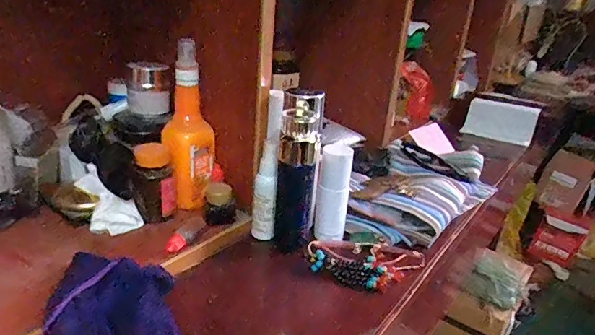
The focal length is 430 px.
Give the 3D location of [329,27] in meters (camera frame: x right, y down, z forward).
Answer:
(0.055, -0.242, 0.733)

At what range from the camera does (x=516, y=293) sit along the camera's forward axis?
973mm

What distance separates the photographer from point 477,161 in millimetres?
716

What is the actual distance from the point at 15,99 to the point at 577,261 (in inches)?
66.32

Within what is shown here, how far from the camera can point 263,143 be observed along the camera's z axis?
498mm

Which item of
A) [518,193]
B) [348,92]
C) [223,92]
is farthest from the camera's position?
[518,193]

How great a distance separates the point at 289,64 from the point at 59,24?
41.1cm

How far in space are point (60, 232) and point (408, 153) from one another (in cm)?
54.7

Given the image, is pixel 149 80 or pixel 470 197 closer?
pixel 149 80

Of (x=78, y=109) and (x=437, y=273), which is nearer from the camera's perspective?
(x=78, y=109)

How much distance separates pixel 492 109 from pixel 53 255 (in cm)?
95.4

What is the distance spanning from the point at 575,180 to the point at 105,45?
1.65 m

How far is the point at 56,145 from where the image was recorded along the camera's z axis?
55.4 cm

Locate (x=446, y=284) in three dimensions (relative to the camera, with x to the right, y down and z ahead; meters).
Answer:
(0.353, 0.278, 1.006)

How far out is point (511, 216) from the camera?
1421 millimetres

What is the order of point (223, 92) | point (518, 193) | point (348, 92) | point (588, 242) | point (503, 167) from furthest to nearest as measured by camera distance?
point (588, 242)
point (518, 193)
point (503, 167)
point (348, 92)
point (223, 92)

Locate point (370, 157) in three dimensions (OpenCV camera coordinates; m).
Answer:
(0.115, -0.017, 0.676)

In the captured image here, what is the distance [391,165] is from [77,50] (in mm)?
481

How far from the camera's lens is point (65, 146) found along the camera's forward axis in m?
0.55

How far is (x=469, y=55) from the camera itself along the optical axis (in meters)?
1.25

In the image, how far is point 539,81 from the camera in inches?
59.92

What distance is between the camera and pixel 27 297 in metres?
0.38

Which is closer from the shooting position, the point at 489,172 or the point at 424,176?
the point at 424,176
